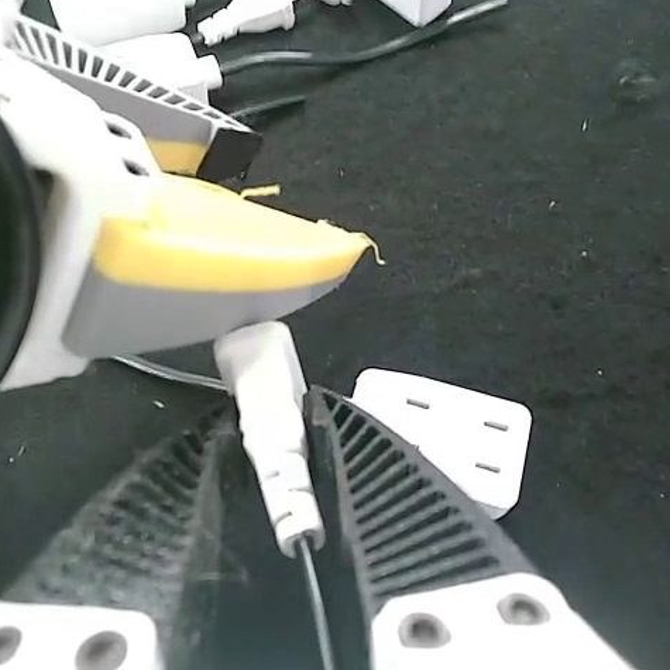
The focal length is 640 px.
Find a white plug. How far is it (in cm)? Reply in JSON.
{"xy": [258, 363], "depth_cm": 12.2}
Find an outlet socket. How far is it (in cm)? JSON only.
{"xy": [452, 435], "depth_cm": 17.4}
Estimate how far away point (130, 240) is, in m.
0.10
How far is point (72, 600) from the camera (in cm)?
7.8
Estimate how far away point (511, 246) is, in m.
0.23
